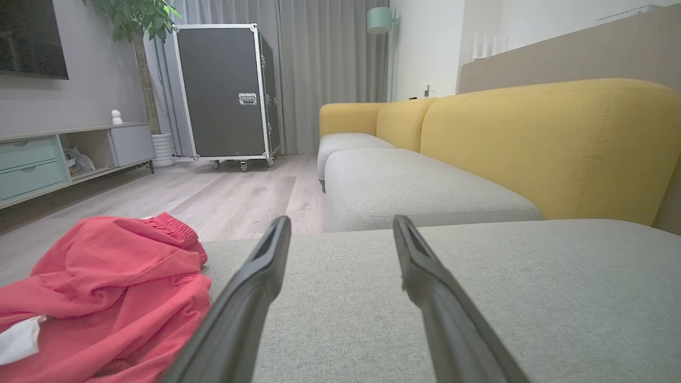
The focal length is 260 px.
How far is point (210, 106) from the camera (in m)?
2.381
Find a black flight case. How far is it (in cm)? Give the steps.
Position in the image: (223, 90)
Edges: (220, 23), (239, 161)
Size in the image = sqrt((239 - 220)^2 + (161 - 23)^2) = 139 px
True size ≈ 119.5 cm
Depth = focal length * true size / size in the image = 260 * 119.5 / 139 = 223.5 cm
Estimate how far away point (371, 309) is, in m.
0.276
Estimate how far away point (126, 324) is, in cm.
23.3
